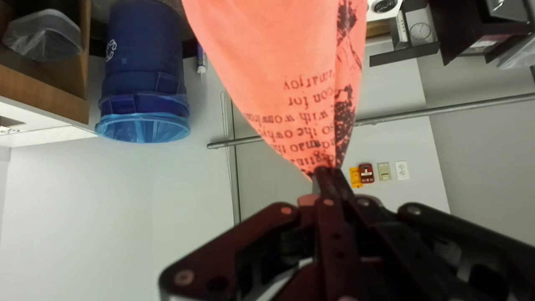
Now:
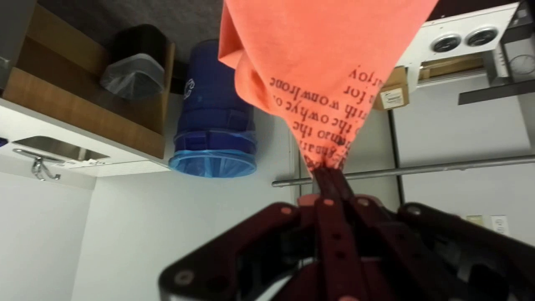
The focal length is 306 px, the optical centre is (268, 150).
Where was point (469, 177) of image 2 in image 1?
[378, 130]
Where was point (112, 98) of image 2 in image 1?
[20, 59]
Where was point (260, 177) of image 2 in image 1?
[194, 141]
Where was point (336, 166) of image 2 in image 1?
on the gripper
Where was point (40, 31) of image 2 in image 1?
out of view
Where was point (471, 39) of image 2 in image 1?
[377, 6]
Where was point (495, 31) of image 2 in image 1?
[395, 0]
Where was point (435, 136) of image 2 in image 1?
hidden
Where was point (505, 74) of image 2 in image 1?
[406, 39]
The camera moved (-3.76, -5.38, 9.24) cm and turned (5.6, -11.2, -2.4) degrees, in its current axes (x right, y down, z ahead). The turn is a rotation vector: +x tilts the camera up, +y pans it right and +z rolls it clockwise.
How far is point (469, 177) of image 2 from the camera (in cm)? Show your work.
In image 1: (378, 130)
Lens distortion: small
Without the rotation = (378, 130) rotated by (-5.6, 11.2, 2.4) degrees = (452, 166)
Parallax in x = 452 - 469 = -17 px
Pixels from centre = 452 - 268 = 184 px
Depth = (focal length * move right - pixels from centre * move ahead) / parallax = (306 * (-3.76) - 184 * 9.24) / (-17) = (-1150.56 - 1700.16) / (-17) = -2850.72 / (-17) = 167.7 cm
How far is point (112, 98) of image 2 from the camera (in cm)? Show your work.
In image 1: (20, 59)
Lens distortion: small
Without the rotation = (20, 59) rotated by (-5.6, 11.2, 2.4) degrees = (113, 92)
Parallax in y = 92 - 98 = -6 px, too small to triangulate
Depth by eye ~ 210.9 cm
